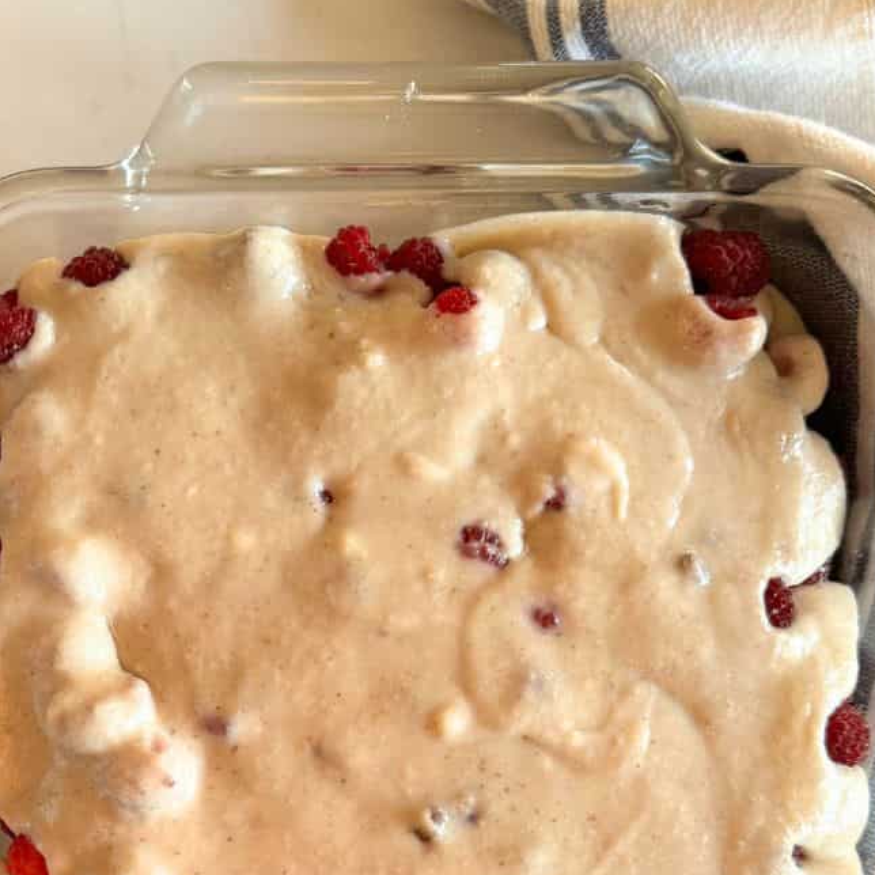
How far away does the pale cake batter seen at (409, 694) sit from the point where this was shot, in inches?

20.4 in.

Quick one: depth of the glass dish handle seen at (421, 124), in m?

0.547 m.

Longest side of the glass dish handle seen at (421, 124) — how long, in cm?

12.6 cm.

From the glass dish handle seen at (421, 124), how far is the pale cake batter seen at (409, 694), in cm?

13.1 cm.

